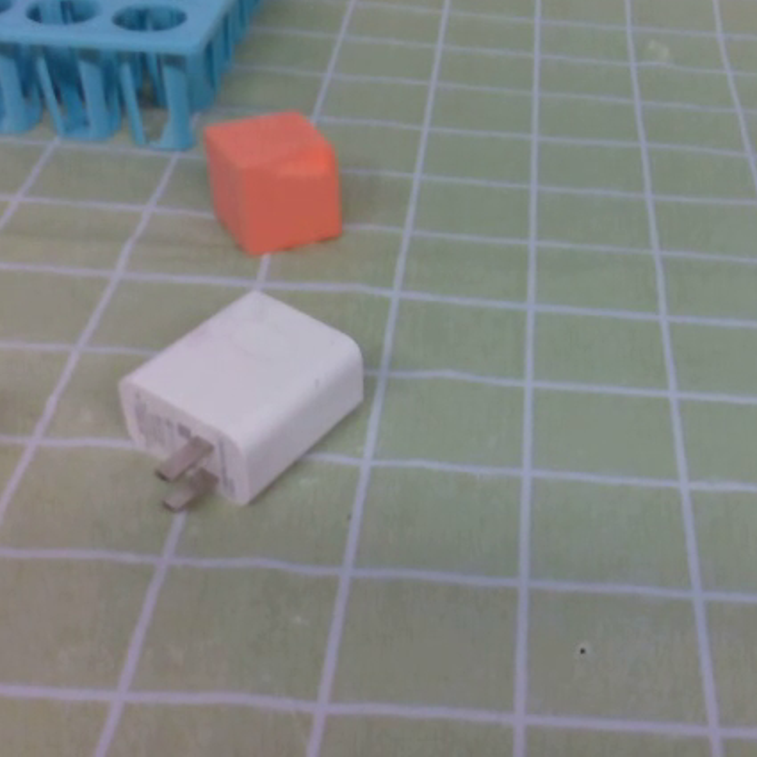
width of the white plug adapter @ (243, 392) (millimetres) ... 63
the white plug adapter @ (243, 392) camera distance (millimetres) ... 304
